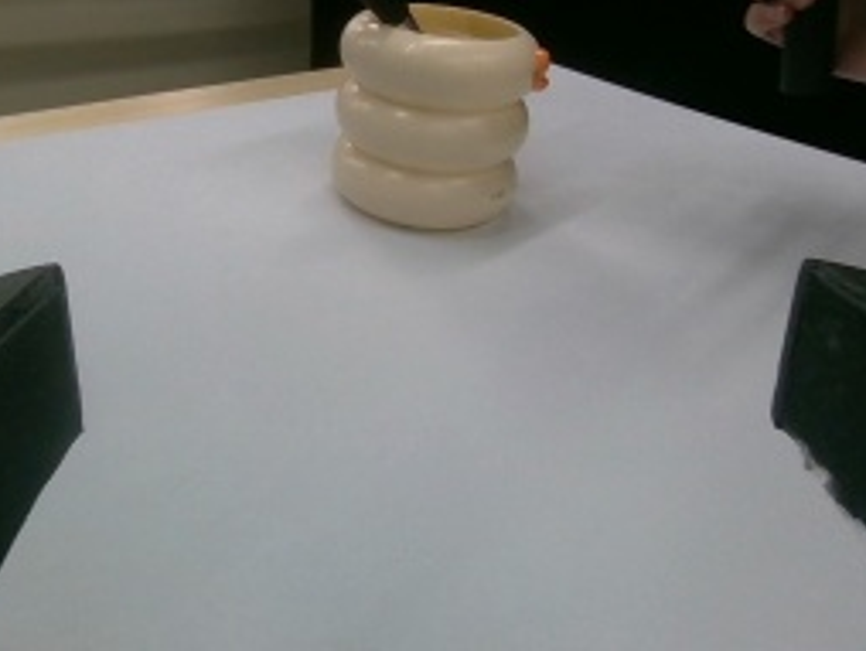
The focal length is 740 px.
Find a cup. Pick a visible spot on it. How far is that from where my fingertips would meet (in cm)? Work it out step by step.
Where the fingertips would meet: pixel (415, 291), depth ≈ 11.4 cm
Cup: pixel (444, 80), depth ≈ 34.3 cm
Ahead = object depth − fingertip depth = 34.3 − 11.4 = 22.9 cm
Right of the fingertips ≈ 3.3 cm
Down from the fingertips ≈ -8.3 cm
Total distance = √(ahead² + right² + down²) = √(22.9² + 3.3² + (-8.3)²) = 24.6 cm
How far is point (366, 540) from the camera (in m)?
0.212
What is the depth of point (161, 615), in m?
0.186
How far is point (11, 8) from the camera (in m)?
1.459
